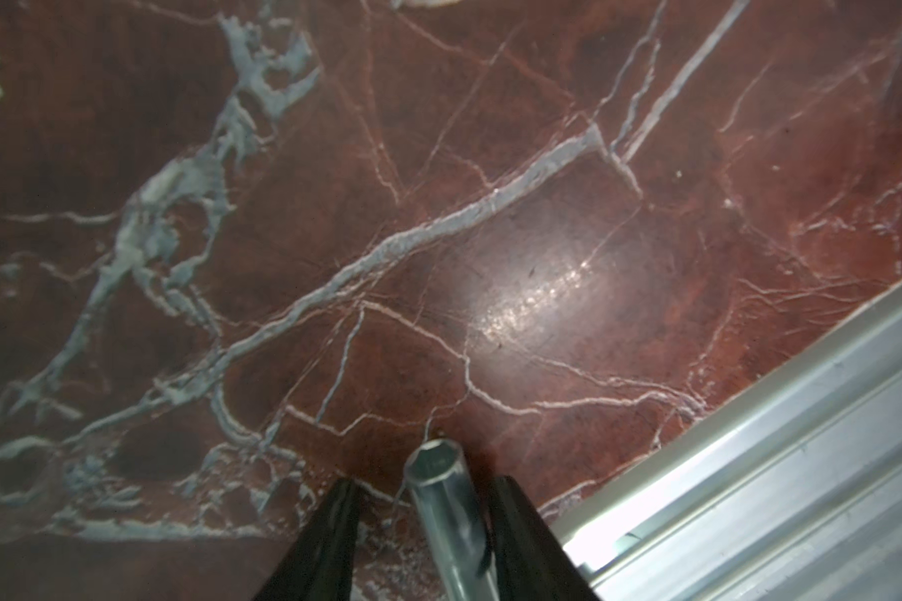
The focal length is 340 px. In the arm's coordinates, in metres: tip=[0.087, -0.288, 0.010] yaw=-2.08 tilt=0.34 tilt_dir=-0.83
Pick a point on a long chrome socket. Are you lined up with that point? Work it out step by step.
Long chrome socket: at (445, 515)
Spot straight below the gripper: (421, 489)
Error right in the image ~ 0.005 m
Error up in the image ~ -0.003 m
Image right, in the arm's axes = (cos(yaw), sin(yaw)) = (cos(-2.08), sin(-2.08)) = (-0.487, -0.873)
Image up, in the arm's axes = (-sin(yaw), cos(yaw)) = (0.873, -0.487)
Move = error right * image right + error up * image up = 0.005 * (-0.487, -0.873) + (-0.003) * (0.873, -0.487) = (-0.005, -0.003) m
New position = tip + move = (0.087, -0.288) + (-0.005, -0.003) = (0.082, -0.291) m
Length of the move = sqrt((-0.005)**2 + (-0.003)**2) = 0.006 m
Lined up (within 0.02 m)? 0.006 < 0.02, so yes
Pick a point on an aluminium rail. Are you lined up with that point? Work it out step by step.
Aluminium rail: at (775, 442)
Spot straight below the gripper: (421, 489)
Error right in the image ~ 0.114 m
Error up in the image ~ 0.004 m
Image right, in the arm's axes = (cos(yaw), sin(yaw)) = (cos(-2.08), sin(-2.08)) = (-0.487, -0.873)
Image up, in the arm's axes = (-sin(yaw), cos(yaw)) = (0.873, -0.487)
Move = error right * image right + error up * image up = 0.114 * (-0.487, -0.873) + 0.004 * (0.873, -0.487) = (-0.052, -0.101) m
New position = tip + move = (0.087, -0.288) + (-0.052, -0.101) = (0.035, -0.389) m
Length of the move = sqrt((-0.052)**2 + (-0.101)**2) = 0.114 m
Lined up (within 0.02 m)? 0.114 >= 0.02, so no
